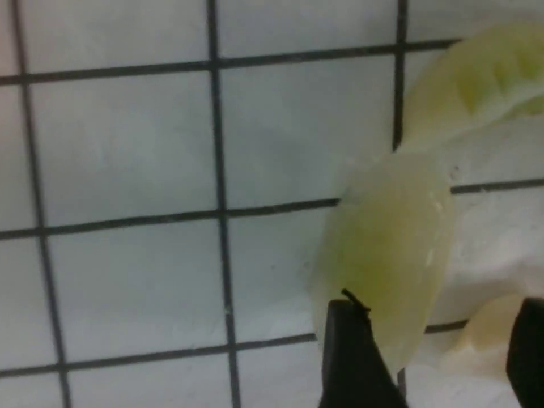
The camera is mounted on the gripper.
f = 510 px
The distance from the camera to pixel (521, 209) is 0.144 meters.
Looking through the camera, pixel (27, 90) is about 0.127 meters away.
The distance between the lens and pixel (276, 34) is 0.130 meters.
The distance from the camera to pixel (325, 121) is 0.135 meters.
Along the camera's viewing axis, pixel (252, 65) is 0.131 meters out.
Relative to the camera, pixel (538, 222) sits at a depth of 0.146 meters.
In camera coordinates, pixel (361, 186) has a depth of 0.139 meters.
